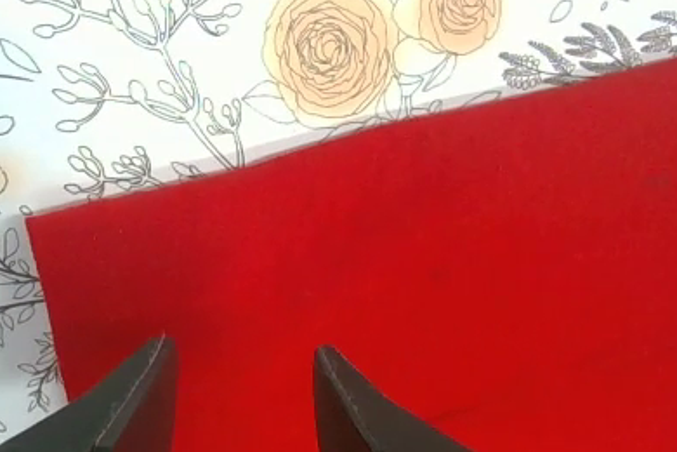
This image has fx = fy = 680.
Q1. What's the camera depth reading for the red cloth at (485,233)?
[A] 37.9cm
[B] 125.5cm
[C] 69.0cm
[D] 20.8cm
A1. D

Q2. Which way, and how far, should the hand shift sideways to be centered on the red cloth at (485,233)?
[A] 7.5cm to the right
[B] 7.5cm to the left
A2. A

